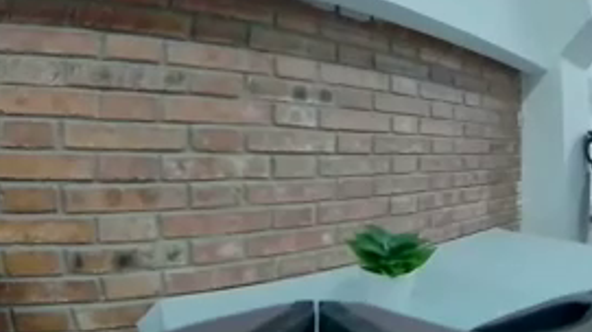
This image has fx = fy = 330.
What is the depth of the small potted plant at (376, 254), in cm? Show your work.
Physical size ≈ 12.4 cm
Edge pixels: (353, 241), (413, 276)
Size in pixels = √((413 − 353)² + (276 − 241)²) = 69 px
Distance = focal length × physical size / size in pixels = 330 × 12.4 / 69 = 59.3 cm
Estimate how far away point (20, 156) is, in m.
0.465
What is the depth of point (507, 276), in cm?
73.0
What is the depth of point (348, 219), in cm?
83.6
